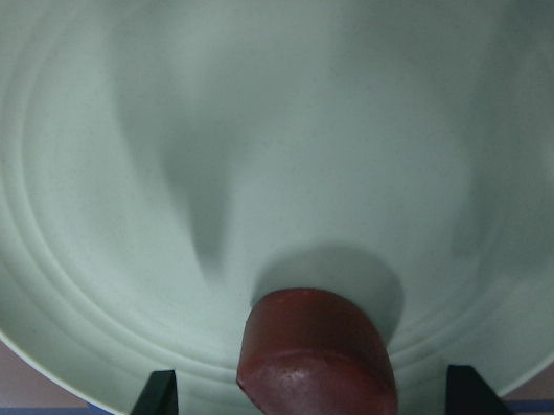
The distance from the camera to the spot at (339, 113) is 13.2 cm.
The camera is separated from the spot at (148, 192) by 14.7 cm.
Going straight from the spot at (14, 82) to the spot at (366, 106) covers 8.9 cm.
In camera coordinates, the spot at (202, 28) has a depth of 11.9 cm.
From the lens, the spot at (187, 124) is about 13.4 cm away.
Measured from the camera, the spot at (119, 61) is 12.2 cm away.
The depth of the spot at (366, 106) is 13.1 cm.
From where the picture was taken, the spot at (14, 82) is about 11.8 cm away.
